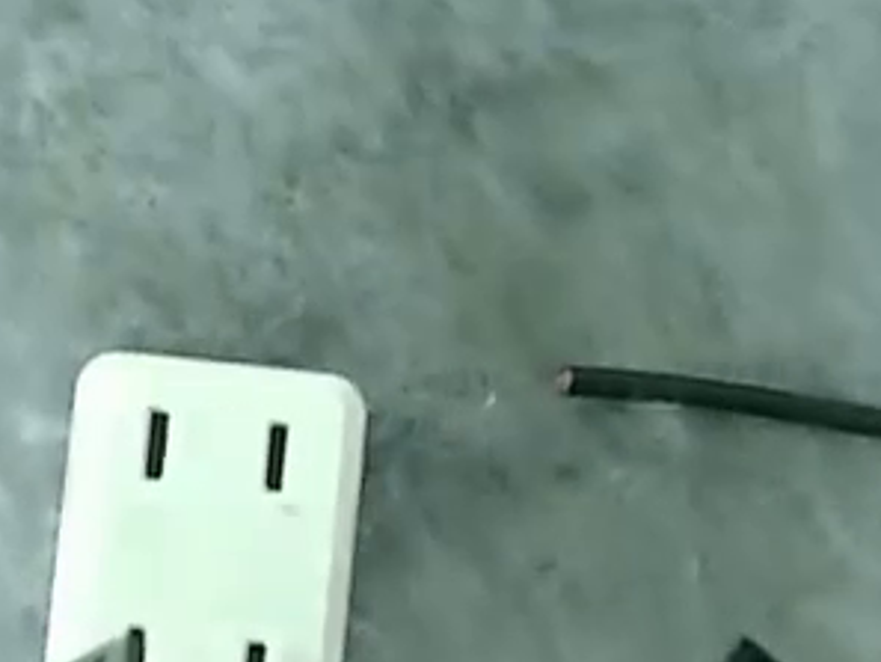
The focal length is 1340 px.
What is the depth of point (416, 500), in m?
0.155
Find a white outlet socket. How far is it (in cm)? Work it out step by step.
Position in the image: (209, 550)
Endpoints: (50, 622), (342, 652)
Span in pixels = √((342 - 50)² + (652 - 622)²) = 294 px
True span ≈ 3.0 cm
Depth = focal length · true span / span in pixels = 1340 · 3.0 / 294 = 13.7 cm
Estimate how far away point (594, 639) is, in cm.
15.5
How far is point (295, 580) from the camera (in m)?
0.135
